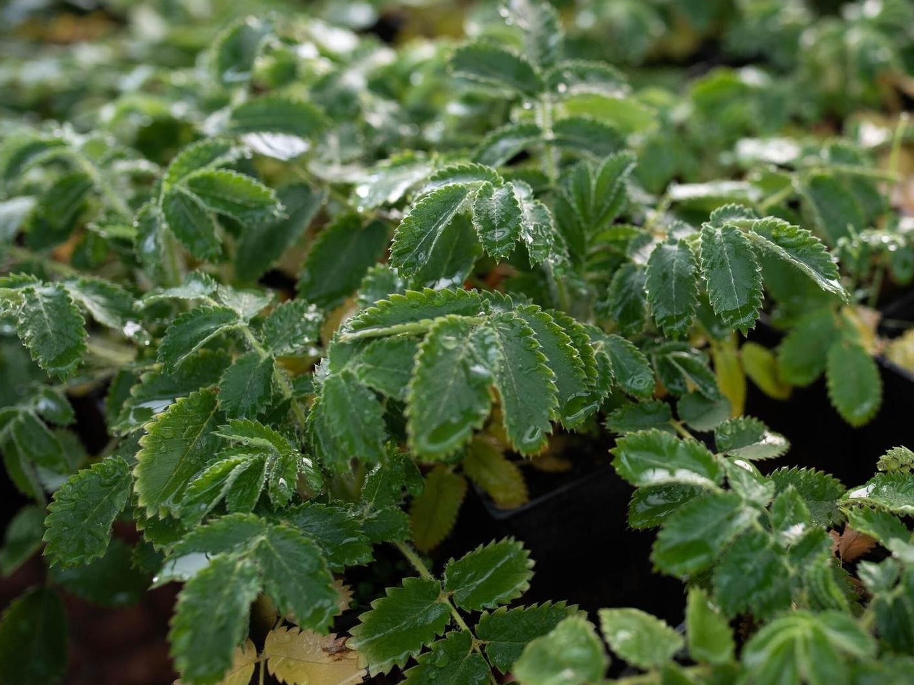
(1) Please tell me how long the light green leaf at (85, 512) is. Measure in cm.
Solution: 3.3 centimeters
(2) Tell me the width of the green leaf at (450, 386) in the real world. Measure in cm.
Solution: 1.9 centimeters
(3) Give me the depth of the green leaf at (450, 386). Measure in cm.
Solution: 29.0 centimeters
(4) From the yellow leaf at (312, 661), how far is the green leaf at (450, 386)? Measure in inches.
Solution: 3.5 inches
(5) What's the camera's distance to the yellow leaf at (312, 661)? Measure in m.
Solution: 0.316 meters
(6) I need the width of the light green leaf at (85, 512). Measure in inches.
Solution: 0.7 inches
